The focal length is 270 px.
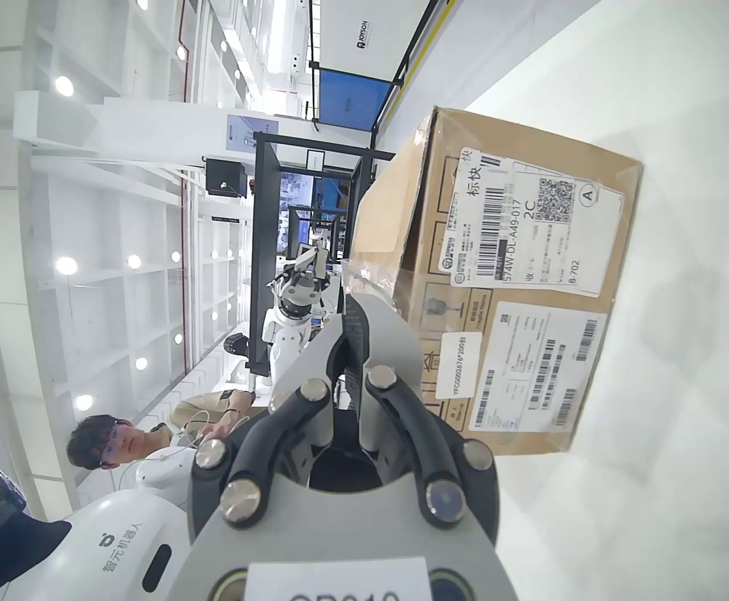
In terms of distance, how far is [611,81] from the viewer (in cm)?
19.7

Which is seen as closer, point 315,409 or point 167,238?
point 315,409

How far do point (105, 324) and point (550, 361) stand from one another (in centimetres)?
538.8

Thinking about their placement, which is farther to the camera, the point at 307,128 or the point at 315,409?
the point at 307,128

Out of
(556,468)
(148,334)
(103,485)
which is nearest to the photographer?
(556,468)

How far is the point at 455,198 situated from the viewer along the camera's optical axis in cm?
16.6

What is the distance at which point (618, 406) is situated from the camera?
0.611 feet

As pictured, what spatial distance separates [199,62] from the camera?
12.775 feet

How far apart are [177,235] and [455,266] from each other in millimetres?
6335

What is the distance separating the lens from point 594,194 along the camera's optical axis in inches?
6.90

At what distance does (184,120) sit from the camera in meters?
3.121

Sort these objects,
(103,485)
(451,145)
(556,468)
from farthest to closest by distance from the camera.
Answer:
1. (103,485)
2. (556,468)
3. (451,145)

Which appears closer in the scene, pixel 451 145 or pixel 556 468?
pixel 451 145

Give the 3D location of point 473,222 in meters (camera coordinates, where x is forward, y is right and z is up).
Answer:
(0.169, 0.070, 0.046)

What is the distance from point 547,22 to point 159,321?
20.325ft

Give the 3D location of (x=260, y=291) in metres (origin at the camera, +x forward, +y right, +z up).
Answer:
(0.925, -0.336, 0.018)

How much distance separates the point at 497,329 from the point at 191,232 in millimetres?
6091

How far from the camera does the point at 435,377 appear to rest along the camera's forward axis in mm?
188

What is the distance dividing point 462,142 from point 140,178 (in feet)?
18.553

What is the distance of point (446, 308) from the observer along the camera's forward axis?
180 mm

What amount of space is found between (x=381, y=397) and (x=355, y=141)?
4303 mm

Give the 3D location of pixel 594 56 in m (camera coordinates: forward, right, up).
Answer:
(0.211, 0.203, 0.210)

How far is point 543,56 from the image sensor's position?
27.8 cm
